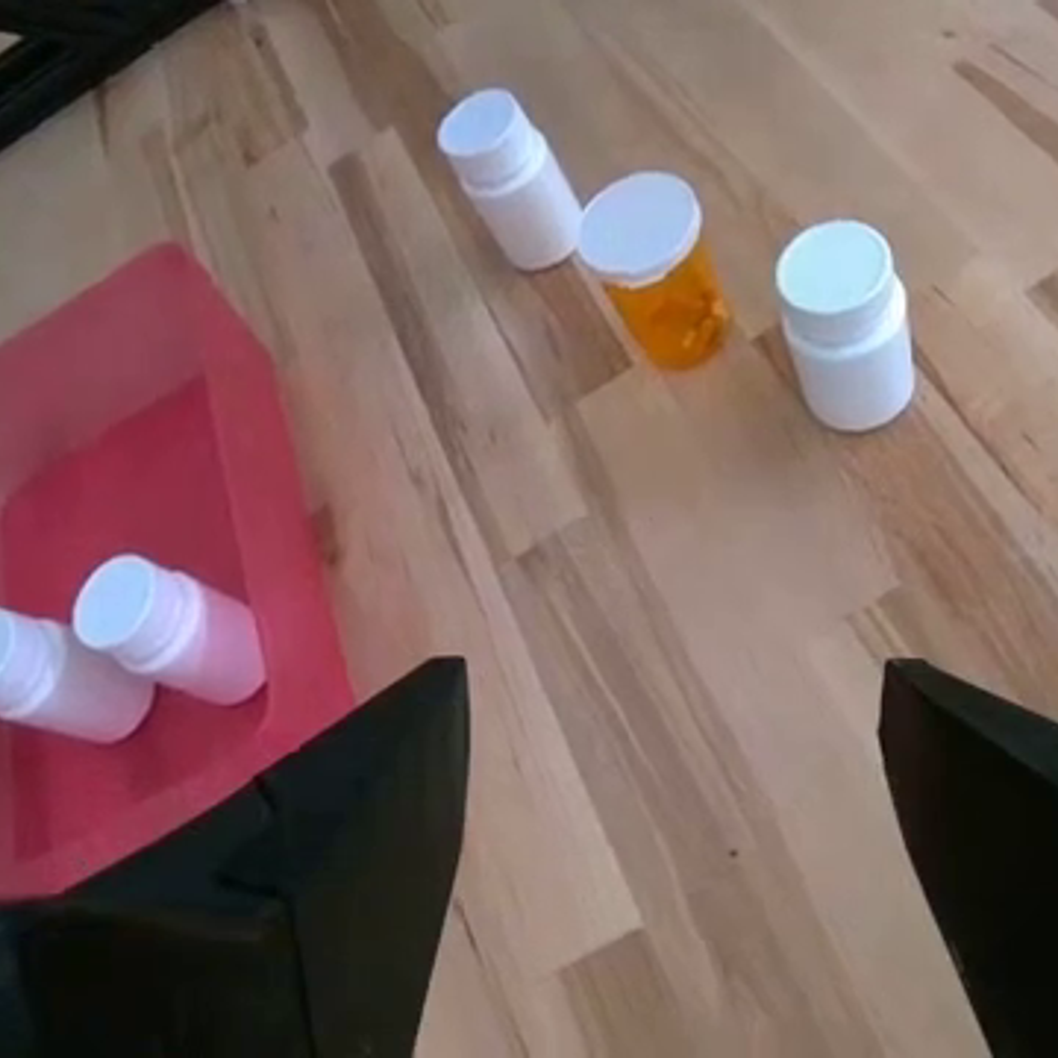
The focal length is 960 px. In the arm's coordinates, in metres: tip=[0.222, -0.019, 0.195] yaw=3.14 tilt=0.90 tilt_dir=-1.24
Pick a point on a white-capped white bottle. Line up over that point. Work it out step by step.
White-capped white bottle: at (24, 671)
Going straight down, the gripper lands at: (905, 892)
Gap right in the image ≈ -0.294 m
Gap up in the image ≈ 0.081 m
Image right, in the arm's axes = (cos(yaw), sin(yaw)) = (cos(3.14), sin(3.14)) = (-1.000, 0.002)
Image up, in the arm's axes = (-sin(yaw), cos(yaw)) = (-0.002, -1.000)
Move = gap right × image right + gap up × image up = -0.294 × (-1.000, 0.002) + 0.081 × (-0.002, -1.000) = (0.294, -0.082) m
Goal = tip + move = (0.222, -0.019) + (0.294, -0.082) = (0.516, -0.101) m
Distance to move = √(0.294² + (-0.082)²) = 0.305 m
Lined up to begin with (within 0.02 m)? 0.305 ≥ 0.02, so no
